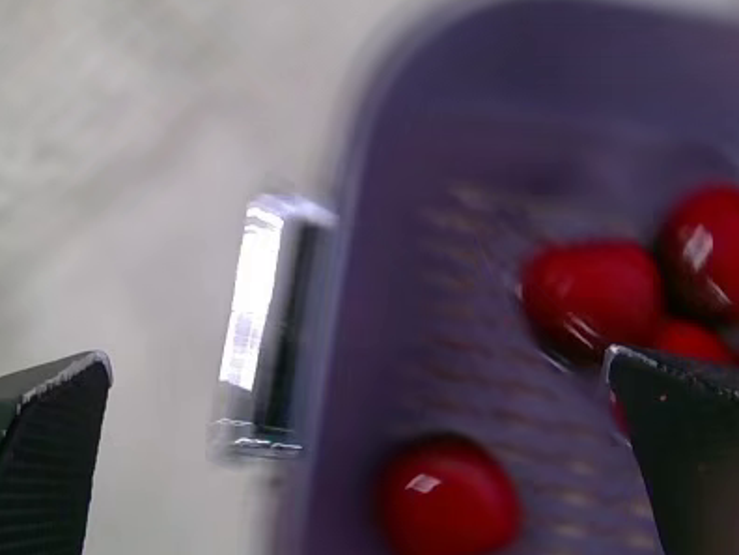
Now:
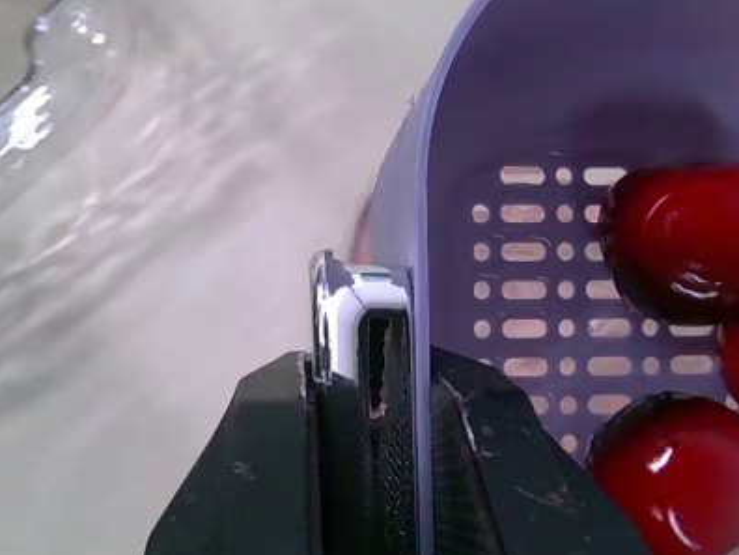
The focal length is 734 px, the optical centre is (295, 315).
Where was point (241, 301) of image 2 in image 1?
[194, 256]
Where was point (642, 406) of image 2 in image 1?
moved
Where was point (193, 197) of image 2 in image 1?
[132, 134]
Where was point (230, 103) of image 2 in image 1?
[173, 20]
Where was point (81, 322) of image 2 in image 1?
[6, 288]
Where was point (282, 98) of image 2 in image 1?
[235, 10]
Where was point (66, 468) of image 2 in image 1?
out of view
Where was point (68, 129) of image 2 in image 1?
out of view
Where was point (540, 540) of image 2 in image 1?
on the gripper
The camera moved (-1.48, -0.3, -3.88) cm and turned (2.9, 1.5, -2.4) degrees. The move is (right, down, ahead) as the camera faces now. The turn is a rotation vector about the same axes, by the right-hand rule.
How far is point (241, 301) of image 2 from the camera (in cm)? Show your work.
Match in image 1: (194, 256)
Lens distortion: small
Corrected for the turn = (194, 256) rotated by (-2.9, -1.5, 2.4) degrees = (176, 289)
Disparity in x = 176 - 241 = -65 px
Pixels from centre = 176 - 295 = -119 px
Depth = (focal length * move right - pixels from centre * move ahead) / disparity = (734 * (-1.48) - (-119) * (-3.88)) / (-65) = (-1086.32 - 461.72) / (-65) = -1548.04 / (-65) = 23.8 cm
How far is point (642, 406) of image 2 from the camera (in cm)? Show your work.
Match in image 1: it moved, so can't triangulate
Estimated depth ≈ 13.9 cm
